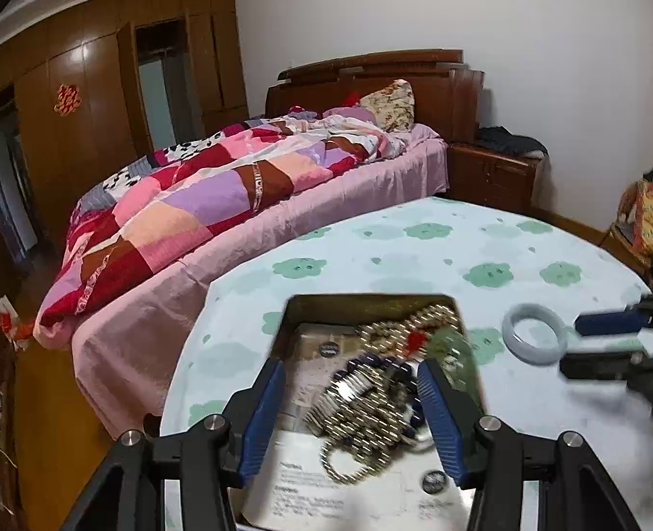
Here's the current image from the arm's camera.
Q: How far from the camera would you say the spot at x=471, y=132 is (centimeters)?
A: 146.4 cm.
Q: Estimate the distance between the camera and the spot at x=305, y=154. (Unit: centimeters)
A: 114.9 cm.
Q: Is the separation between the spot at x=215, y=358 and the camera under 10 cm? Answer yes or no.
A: No.
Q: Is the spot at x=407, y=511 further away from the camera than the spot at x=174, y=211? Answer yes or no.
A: No.
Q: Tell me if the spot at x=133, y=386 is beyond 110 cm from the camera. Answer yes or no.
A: No.
